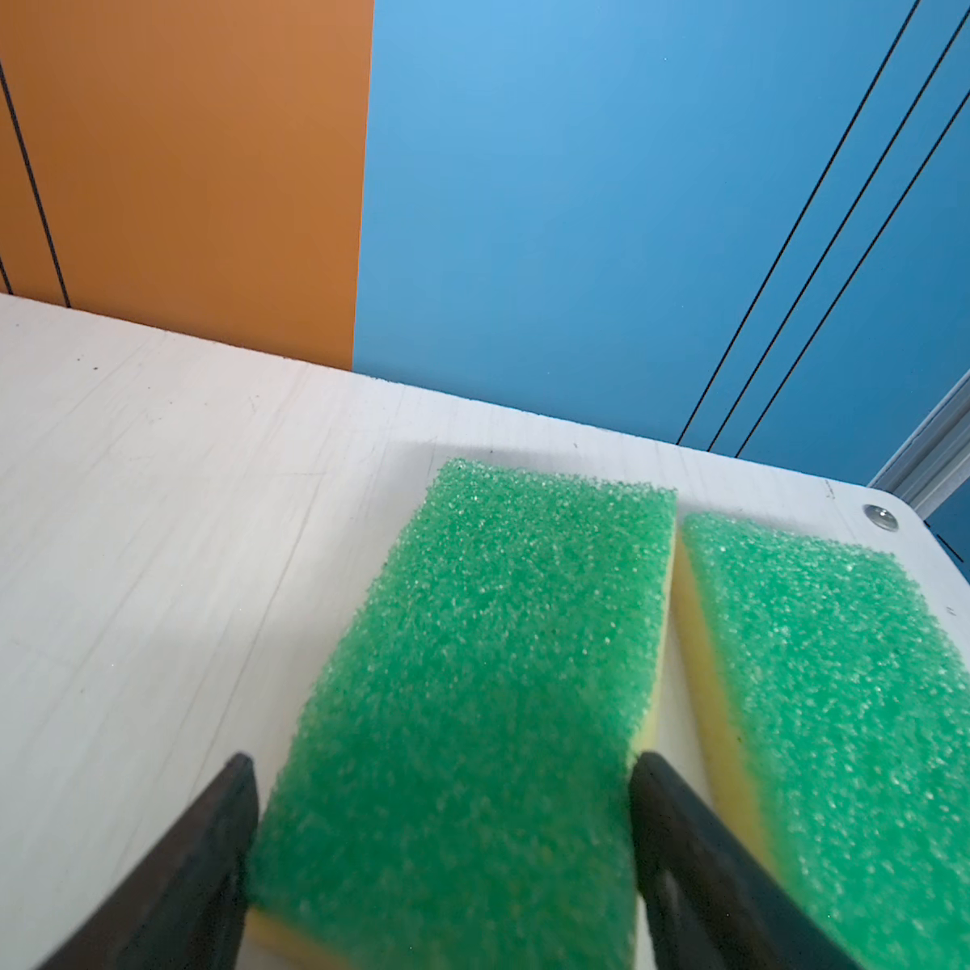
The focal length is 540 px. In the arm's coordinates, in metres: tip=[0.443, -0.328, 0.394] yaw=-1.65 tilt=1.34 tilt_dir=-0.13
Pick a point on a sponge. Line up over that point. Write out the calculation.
Sponge: at (446, 837)
Going straight down, the gripper lands at: (441, 789)
Error right in the image ≈ -0.001 m
Error up in the image ≈ -0.010 m
Image right, in the arm's axes = (cos(yaw), sin(yaw)) = (cos(-1.65), sin(-1.65)) = (-0.079, -0.997)
Image up, in the arm's axes = (-sin(yaw), cos(yaw)) = (0.997, -0.079)
Move = error right · image right + error up · image up = -0.001 · (-0.079, -0.997) + (-0.010) · (0.997, -0.079) = (-0.010, 0.002) m
New position = tip + move = (0.443, -0.328) + (-0.010, 0.002) = (0.433, -0.326) m
Length of the move = √((-0.010)² + 0.002²) = 0.010 m
Already lined up (within 0.02 m)? 0.010 < 0.02, so yes
